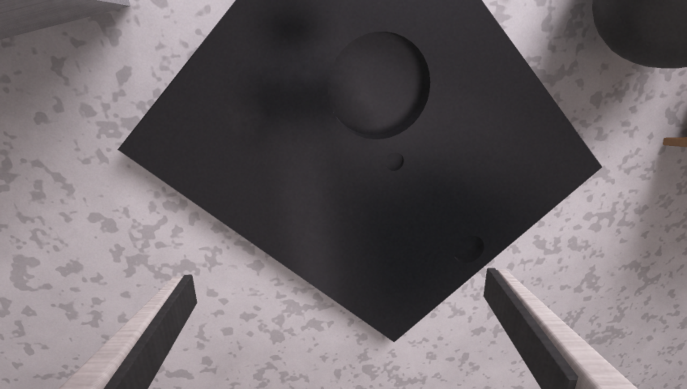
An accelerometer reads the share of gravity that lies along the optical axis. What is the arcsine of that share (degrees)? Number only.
65
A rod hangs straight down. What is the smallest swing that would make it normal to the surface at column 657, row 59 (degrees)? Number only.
76
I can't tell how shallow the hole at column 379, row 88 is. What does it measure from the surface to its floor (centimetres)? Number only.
0.9
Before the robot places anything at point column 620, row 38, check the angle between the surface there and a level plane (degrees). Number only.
90
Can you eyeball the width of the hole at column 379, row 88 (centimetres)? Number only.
4.9
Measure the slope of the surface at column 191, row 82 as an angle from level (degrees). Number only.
0
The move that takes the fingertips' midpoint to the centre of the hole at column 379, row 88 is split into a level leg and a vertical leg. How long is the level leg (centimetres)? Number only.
5.1
